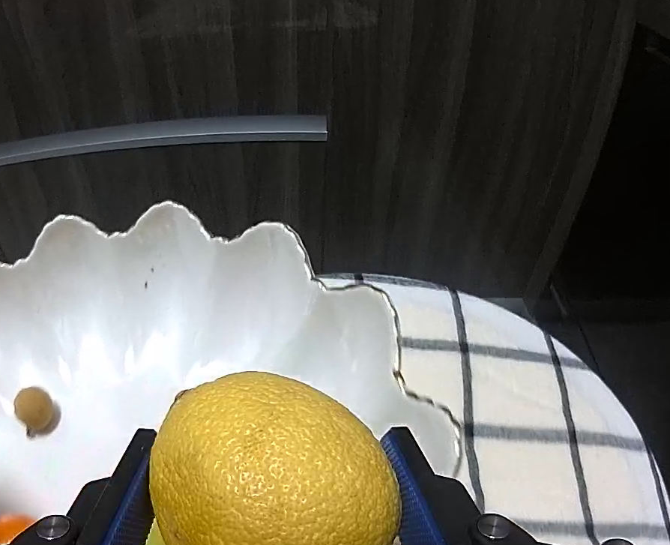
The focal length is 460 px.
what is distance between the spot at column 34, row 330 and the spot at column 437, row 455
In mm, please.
217 mm
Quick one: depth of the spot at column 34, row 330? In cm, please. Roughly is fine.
22 cm
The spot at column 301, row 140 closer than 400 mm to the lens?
No
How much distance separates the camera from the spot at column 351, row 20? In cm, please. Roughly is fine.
51 cm
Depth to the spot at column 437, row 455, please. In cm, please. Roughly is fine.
14 cm
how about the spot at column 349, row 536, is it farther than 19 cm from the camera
No
